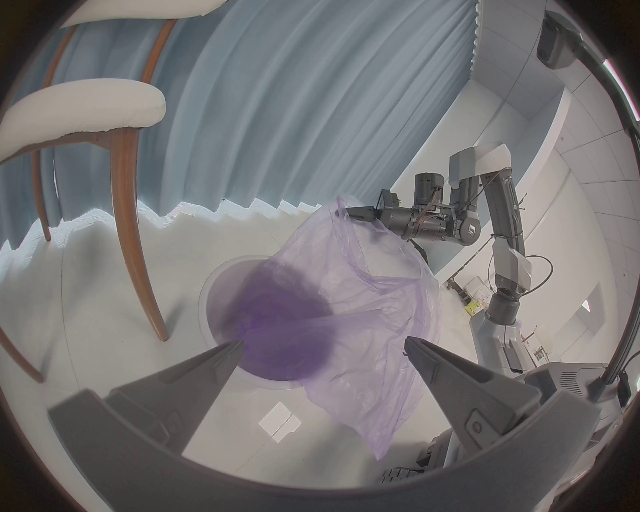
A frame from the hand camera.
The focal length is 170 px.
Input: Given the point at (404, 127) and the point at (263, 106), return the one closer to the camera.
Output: the point at (263, 106)
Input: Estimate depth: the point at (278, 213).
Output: 99.1 centimetres
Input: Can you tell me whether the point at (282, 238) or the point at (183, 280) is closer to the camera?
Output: the point at (183, 280)
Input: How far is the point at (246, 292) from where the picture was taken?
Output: 35.0 centimetres
